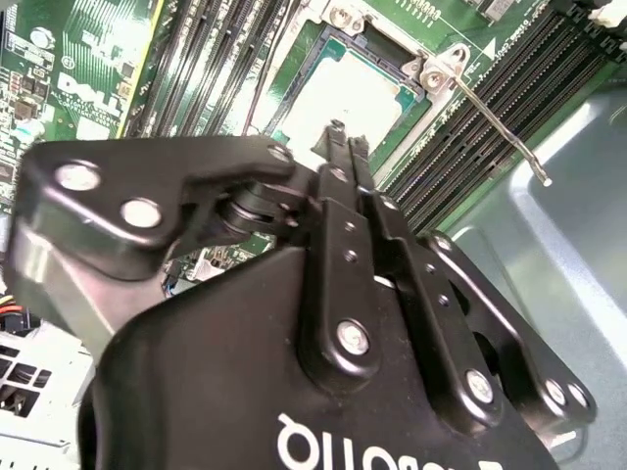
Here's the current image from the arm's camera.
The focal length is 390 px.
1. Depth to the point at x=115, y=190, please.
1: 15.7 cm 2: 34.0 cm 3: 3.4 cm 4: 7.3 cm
4
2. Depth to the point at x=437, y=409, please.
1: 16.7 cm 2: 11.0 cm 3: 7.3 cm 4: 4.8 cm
3
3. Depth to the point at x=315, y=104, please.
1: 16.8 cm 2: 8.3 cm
1
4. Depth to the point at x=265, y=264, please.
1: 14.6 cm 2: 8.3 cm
2
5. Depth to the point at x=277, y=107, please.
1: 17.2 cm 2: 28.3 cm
1
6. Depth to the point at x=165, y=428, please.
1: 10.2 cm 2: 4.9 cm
2
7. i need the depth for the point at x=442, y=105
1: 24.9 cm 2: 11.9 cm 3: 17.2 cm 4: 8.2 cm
3
